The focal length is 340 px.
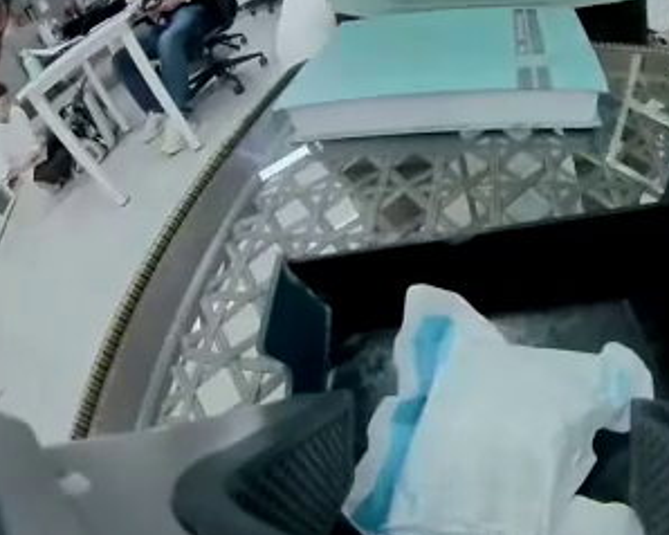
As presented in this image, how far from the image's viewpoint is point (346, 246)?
22.5 cm

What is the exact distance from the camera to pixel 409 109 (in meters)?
0.233

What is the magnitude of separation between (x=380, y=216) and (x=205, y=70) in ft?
7.990

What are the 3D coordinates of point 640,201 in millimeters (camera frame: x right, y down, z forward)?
(191, -42, 153)

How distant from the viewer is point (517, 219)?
18.4 cm

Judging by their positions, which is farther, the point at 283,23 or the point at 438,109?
the point at 283,23

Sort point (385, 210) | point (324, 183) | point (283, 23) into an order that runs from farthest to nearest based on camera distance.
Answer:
point (283, 23) → point (324, 183) → point (385, 210)

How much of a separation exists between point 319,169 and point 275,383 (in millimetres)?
161

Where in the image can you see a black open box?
[443,273]

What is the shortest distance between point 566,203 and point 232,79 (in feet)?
7.904

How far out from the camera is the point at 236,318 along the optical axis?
228mm

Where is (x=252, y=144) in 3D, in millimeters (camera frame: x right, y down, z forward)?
(-80, -109, 322)

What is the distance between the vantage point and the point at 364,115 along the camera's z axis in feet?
0.827

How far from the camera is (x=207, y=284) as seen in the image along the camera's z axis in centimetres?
25.3

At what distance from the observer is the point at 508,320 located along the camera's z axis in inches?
5.87

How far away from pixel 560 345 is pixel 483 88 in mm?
174

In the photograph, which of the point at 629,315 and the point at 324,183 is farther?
the point at 324,183

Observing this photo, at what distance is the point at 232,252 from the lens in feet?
0.854

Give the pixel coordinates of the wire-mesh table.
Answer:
(443, 187)
